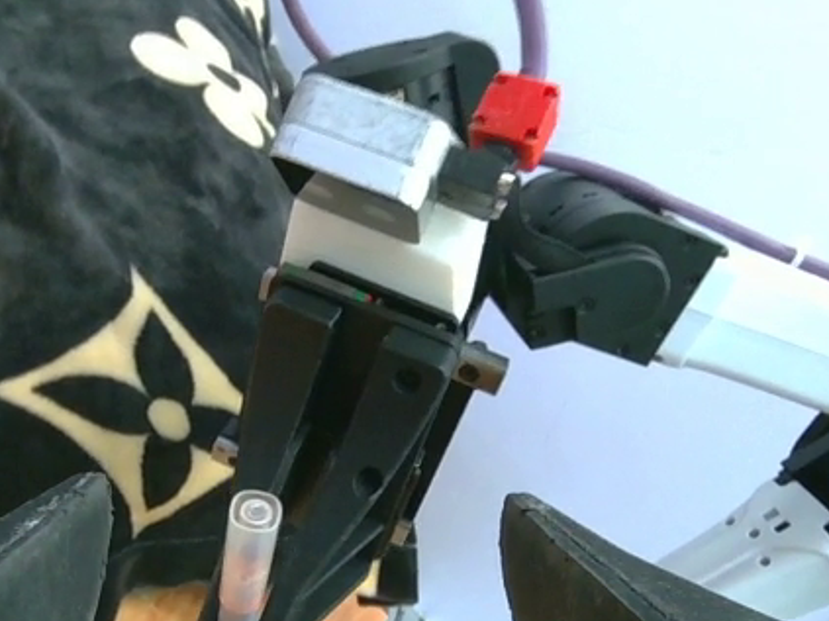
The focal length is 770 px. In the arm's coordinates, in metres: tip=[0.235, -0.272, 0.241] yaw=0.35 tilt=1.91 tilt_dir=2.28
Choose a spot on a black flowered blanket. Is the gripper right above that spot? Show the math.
Black flowered blanket: at (55, 202)
Spot straight below the gripper: below the image
Offset right in the image ≈ -0.112 m
Offset up in the image ≈ 0.279 m
Image right, in the arm's axes = (cos(yaw), sin(yaw)) = (cos(0.35), sin(0.35)) = (0.939, 0.343)
Image up, in the arm's axes = (-sin(yaw), cos(yaw)) = (-0.343, 0.939)
Move = offset right * image right + offset up * image up = -0.112 * (0.939, 0.343) + 0.279 * (-0.343, 0.939) = (-0.201, 0.224) m
Goal = tip + move = (0.235, -0.272) + (-0.201, 0.224) = (0.034, -0.048) m
Length of the move = sqrt((-0.201)^2 + 0.224^2) = 0.301 m
Lined up (within 0.02 m)? 0.301 >= 0.02, so no
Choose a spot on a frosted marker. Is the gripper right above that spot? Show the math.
Frosted marker: at (251, 531)
Spot straight below the gripper: below the image
Offset right in the image ≈ 0.007 m
Offset up in the image ≈ 0.029 m
Image right, in the arm's axes = (cos(yaw), sin(yaw)) = (cos(0.35), sin(0.35)) = (0.939, 0.343)
Image up, in the arm's axes = (-sin(yaw), cos(yaw)) = (-0.343, 0.939)
Move = offset right * image right + offset up * image up = 0.007 * (0.939, 0.343) + 0.029 * (-0.343, 0.939) = (-0.003, 0.030) m
Goal = tip + move = (0.235, -0.272) + (-0.003, 0.030) = (0.232, -0.242) m
Length of the move = sqrt((-0.003)^2 + 0.030^2) = 0.030 m
Lined up (within 0.02 m)? 0.030 >= 0.02, so no
